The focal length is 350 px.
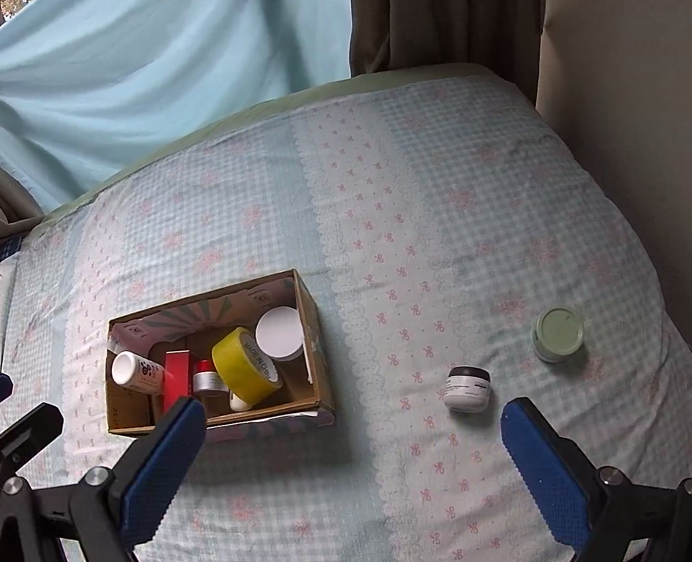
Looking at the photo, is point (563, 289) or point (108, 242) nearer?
point (563, 289)

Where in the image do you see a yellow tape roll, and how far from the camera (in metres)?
(244, 366), 0.387 metres

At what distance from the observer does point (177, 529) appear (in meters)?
0.373

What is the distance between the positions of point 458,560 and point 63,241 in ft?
3.596

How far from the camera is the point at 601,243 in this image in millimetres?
451

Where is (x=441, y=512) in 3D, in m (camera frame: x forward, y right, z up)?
(0.340, 0.114, -0.276)

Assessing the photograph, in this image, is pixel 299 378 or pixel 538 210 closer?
pixel 299 378

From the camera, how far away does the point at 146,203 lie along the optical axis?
27.10 inches

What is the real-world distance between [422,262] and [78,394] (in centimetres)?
68.3

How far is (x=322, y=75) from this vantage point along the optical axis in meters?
0.938

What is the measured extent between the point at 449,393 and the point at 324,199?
1.230 feet

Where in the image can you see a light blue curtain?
(151,27)

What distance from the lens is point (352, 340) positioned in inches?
18.66

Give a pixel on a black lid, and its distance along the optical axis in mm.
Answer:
(470, 373), 380 mm

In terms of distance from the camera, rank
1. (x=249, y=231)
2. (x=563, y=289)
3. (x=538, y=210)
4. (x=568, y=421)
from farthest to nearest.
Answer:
(x=249, y=231), (x=538, y=210), (x=563, y=289), (x=568, y=421)

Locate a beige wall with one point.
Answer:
[691,112]

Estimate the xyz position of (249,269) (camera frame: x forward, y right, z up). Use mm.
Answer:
(549, -156, 20)

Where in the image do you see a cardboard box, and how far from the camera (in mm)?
(317,368), 380 mm

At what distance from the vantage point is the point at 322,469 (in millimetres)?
397

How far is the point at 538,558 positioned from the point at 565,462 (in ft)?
1.326

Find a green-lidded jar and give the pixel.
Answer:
[558,334]

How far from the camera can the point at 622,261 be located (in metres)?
0.431

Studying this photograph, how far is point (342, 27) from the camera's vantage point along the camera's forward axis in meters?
0.802
